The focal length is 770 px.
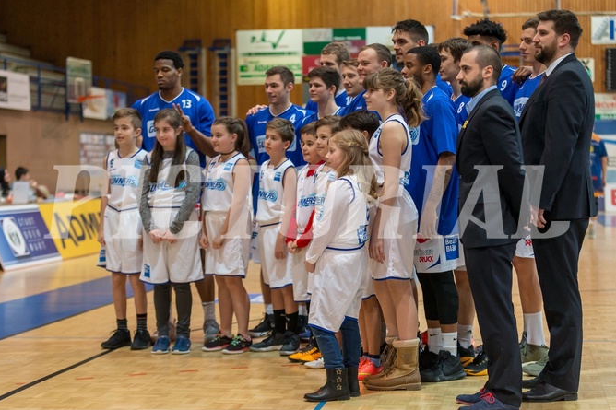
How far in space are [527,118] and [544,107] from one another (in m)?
0.15

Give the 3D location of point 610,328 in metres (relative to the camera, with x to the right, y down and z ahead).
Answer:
(2.50, 1.02, 6.36)

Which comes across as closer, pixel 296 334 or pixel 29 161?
pixel 296 334

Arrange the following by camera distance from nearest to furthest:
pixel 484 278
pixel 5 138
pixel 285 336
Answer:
pixel 484 278
pixel 285 336
pixel 5 138

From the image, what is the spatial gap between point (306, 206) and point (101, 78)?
56.9 ft

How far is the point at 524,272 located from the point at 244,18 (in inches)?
722

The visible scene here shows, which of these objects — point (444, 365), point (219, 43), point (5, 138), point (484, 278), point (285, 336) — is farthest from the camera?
point (219, 43)

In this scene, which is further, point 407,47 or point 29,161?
point 29,161

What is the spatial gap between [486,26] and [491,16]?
51.9 ft

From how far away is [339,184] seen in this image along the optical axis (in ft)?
14.5

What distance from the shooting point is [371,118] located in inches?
193

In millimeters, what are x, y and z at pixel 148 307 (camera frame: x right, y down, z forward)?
(-1645, 1058, 7991)

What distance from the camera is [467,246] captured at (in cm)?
403

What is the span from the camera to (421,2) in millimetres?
21155

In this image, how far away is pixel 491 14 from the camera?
20.5 meters

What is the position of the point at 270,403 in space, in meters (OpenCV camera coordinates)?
(-0.21, 1.12, 4.37)

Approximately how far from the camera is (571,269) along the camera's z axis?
13.5 feet

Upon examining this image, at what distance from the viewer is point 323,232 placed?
4.38 metres

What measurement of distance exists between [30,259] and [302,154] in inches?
286

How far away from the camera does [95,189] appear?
1820cm

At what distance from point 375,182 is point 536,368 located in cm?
154

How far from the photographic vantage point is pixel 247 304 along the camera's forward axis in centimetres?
592

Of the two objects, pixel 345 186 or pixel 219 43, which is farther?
pixel 219 43
